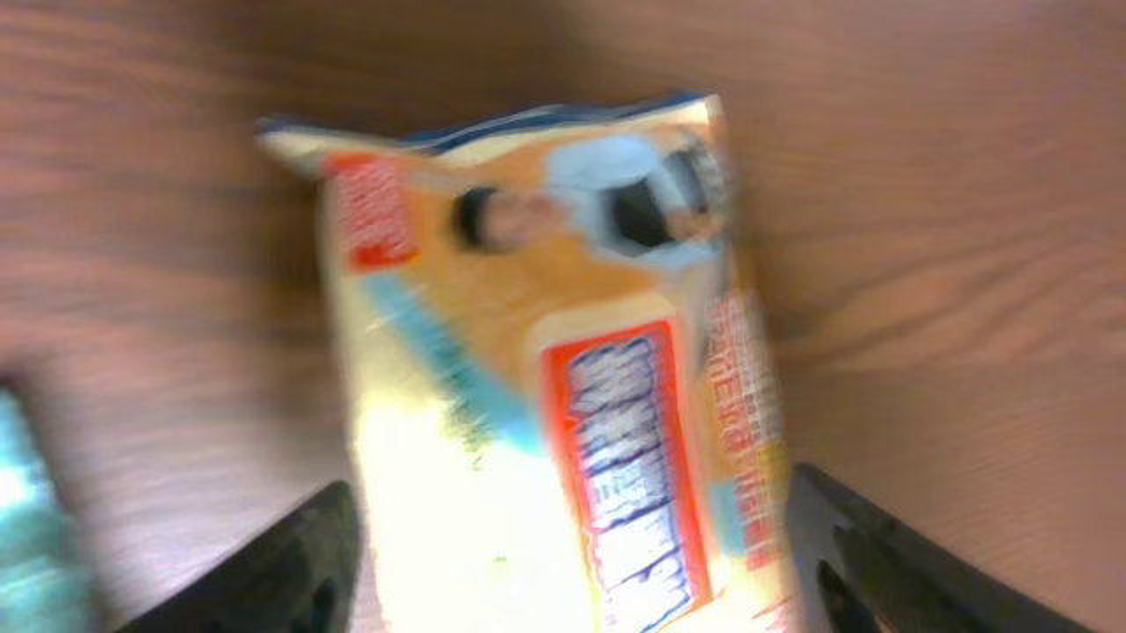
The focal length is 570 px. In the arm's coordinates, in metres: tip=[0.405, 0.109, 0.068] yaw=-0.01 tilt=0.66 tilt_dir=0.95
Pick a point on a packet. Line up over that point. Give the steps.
Packet: pixel (569, 456)
Going straight down, the gripper lands at: (490, 482)
Gap right in the picture ≈ 0.019 m
Gap up in the picture ≈ 0.005 m
Picture right, in the arm's axes = (cos(yaw), sin(yaw)) = (cos(-0.01), sin(-0.01)) = (1.000, -0.010)
Picture up, in the arm's axes = (-sin(yaw), cos(yaw)) = (0.010, 1.000)
Move = gap right × picture right + gap up × picture up = 0.019 × (1.000, -0.010) + 0.005 × (0.010, 1.000) = (0.019, 0.005) m
New position = tip + move = (0.405, 0.109) + (0.019, 0.005) = (0.424, 0.114) m
Length of the move = √(0.019² + 0.005²) = 0.01965 m
Already lined up (within 0.02 m)? 0.01965 < 0.02, so yes
